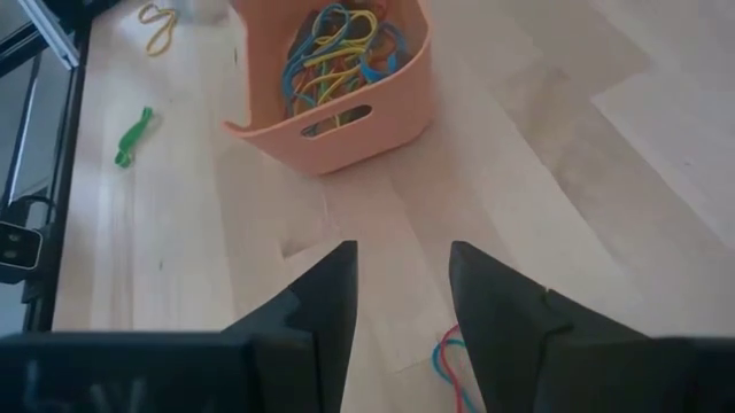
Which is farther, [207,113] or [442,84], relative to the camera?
[207,113]

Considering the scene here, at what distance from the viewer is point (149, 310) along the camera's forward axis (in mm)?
294

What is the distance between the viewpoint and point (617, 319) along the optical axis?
0.188 meters

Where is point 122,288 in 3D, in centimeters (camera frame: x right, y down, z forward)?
(-20.7, 7.1, 31.5)

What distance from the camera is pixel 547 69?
26.6 centimetres

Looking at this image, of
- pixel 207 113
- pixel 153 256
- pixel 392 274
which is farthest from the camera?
pixel 207 113

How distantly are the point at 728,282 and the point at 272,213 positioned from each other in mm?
276

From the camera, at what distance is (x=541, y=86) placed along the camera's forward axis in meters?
0.261

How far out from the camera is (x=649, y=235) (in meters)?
0.199

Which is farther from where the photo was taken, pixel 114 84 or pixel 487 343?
pixel 114 84

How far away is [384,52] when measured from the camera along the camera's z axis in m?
0.297

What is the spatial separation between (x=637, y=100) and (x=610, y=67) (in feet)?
0.106

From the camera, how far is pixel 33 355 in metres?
0.035

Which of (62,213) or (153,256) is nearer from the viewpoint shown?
(153,256)

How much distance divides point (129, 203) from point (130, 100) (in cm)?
16.1

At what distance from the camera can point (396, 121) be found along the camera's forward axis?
0.795ft

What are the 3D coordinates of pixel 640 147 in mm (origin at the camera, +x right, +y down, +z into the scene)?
(164, -35, 220)

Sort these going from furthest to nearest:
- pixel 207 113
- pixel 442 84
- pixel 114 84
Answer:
pixel 114 84
pixel 207 113
pixel 442 84

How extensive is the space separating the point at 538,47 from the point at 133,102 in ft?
1.433

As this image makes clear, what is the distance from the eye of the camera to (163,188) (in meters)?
0.354

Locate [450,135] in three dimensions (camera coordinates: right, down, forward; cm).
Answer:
(6.2, -5.1, 27.0)

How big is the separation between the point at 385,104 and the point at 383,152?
0.055m

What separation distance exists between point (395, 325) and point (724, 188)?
7.58 inches
